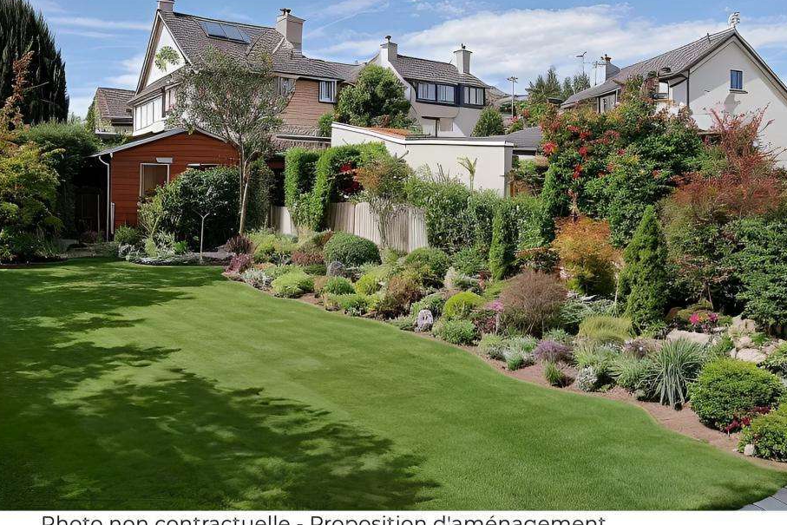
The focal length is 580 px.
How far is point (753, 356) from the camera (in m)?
7.34
